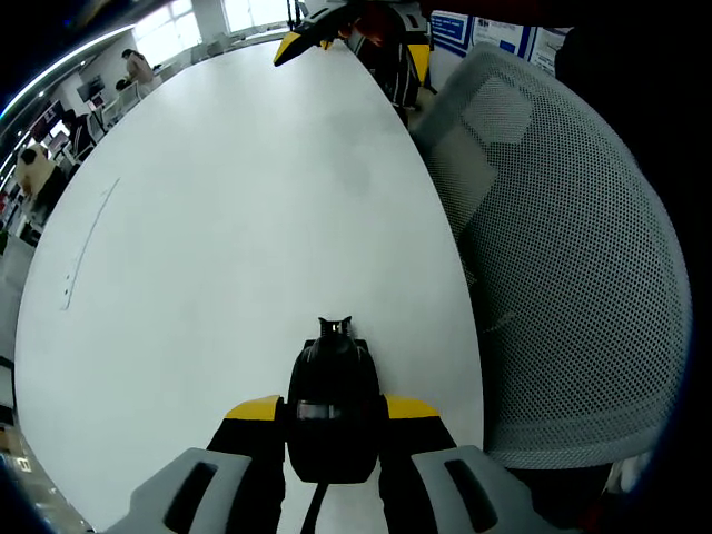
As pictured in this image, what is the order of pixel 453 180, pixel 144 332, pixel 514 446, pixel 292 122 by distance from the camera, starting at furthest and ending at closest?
pixel 292 122
pixel 453 180
pixel 144 332
pixel 514 446

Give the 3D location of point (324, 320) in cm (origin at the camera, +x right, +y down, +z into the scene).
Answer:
(-1.6, 3.1, 18.4)

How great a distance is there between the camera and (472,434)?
0.482 ft

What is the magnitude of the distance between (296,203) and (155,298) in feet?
0.643

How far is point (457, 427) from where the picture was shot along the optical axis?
0.495ft

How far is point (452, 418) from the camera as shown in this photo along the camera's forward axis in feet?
0.507

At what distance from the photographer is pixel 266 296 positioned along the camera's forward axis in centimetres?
20.0

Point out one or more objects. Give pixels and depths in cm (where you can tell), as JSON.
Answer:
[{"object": "black tape measure", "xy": [332, 384], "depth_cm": 9.7}, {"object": "grey mesh chair", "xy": [555, 221]}]

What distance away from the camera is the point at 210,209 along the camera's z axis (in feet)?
0.804

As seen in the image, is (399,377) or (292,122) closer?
(399,377)

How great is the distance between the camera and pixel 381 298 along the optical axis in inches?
7.70

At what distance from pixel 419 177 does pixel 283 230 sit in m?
0.167

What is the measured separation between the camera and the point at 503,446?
0.458 feet

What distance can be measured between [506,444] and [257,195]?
368 millimetres

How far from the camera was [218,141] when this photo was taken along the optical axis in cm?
30.9

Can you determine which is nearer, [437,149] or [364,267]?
[364,267]

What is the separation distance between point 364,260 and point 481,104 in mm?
257

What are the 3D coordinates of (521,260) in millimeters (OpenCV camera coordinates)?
(171, -21, 180)
